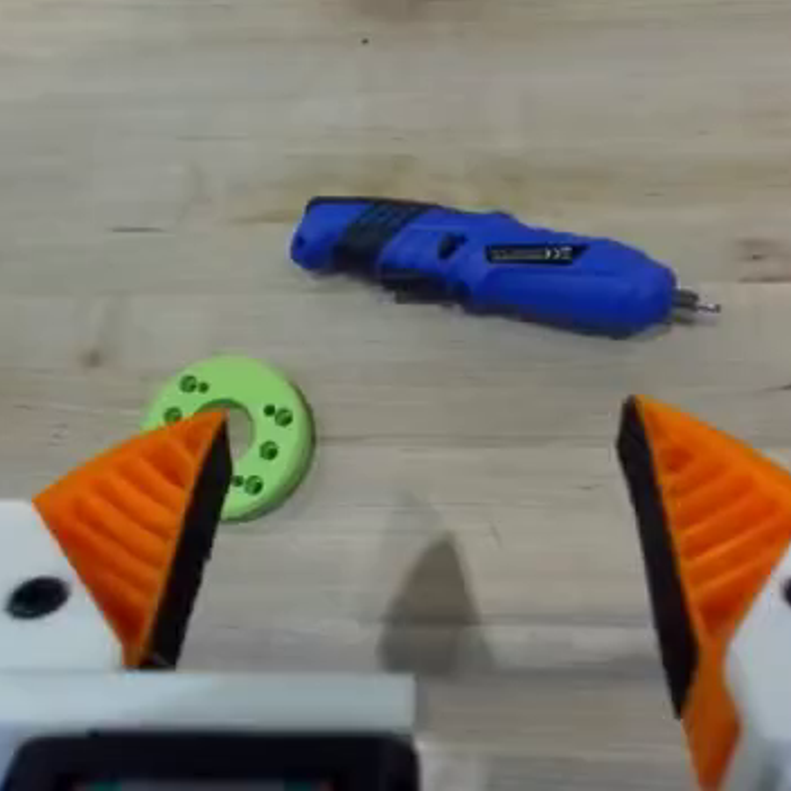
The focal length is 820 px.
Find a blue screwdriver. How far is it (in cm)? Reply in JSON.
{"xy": [535, 273], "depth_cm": 41.6}
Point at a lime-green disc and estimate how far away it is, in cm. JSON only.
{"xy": [224, 381], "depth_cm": 44.2}
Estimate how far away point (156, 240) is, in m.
0.502
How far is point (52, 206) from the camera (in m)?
0.520
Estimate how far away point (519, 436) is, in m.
0.432
